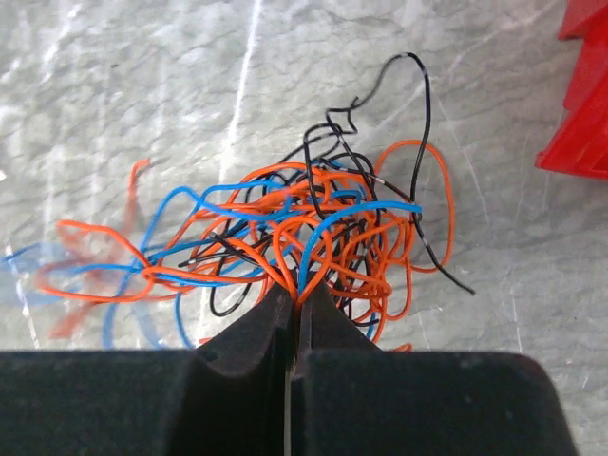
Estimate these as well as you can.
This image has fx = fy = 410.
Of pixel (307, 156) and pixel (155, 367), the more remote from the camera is pixel (307, 156).
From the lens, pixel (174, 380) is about thirty-two millimetres away.
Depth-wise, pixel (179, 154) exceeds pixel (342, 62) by thirty millimetres.
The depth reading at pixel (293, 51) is one hundred eighty-eight millimetres.
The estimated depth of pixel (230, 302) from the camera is two hundred twenty-four millimetres.
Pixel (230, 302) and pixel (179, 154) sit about eighty-three millimetres from each other.
